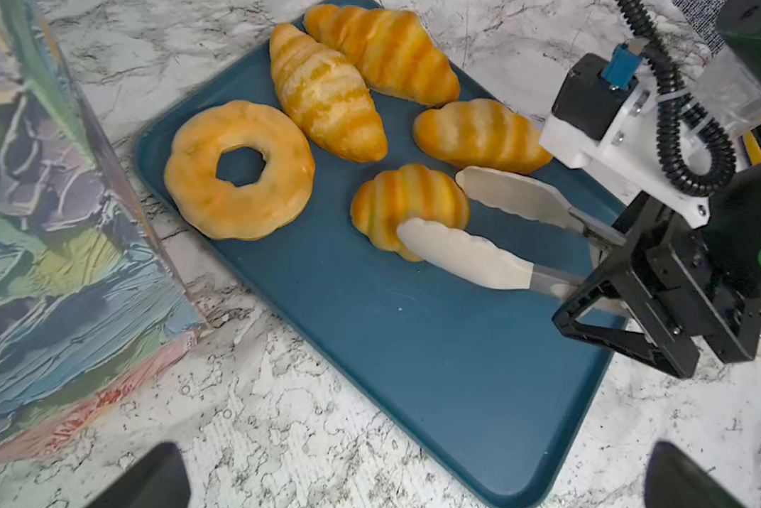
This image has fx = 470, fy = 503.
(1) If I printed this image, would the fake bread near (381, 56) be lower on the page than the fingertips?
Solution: No.
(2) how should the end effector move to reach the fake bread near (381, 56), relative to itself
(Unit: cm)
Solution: 2.0 cm to the left, then 0.6 cm up, then 35.1 cm forward.
